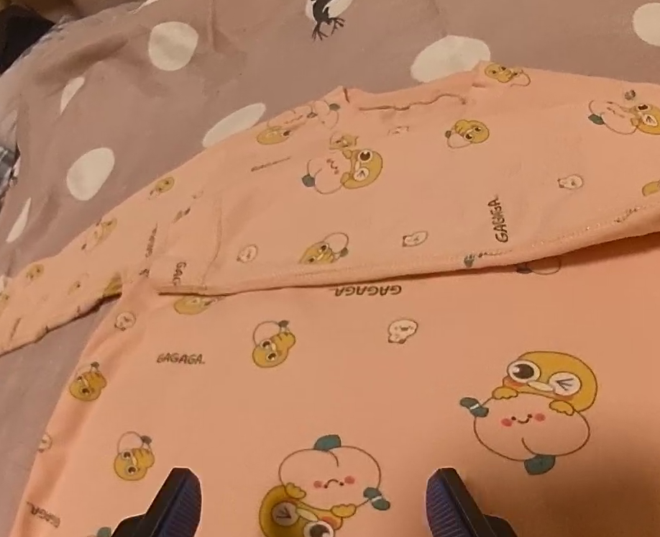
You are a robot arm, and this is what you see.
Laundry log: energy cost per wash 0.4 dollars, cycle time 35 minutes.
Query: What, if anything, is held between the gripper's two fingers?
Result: Nothing
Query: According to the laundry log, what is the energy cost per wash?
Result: 0.4 dollars
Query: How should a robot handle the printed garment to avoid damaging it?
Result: Grip the fabric gently, without yanking
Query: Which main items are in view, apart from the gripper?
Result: A peach printed garment and a spotted bedspread
Query: Can you tell me whether the point at (360,343) or the mauve bedspread near (568,35) is closer to the camera?
Result: point at (360,343)
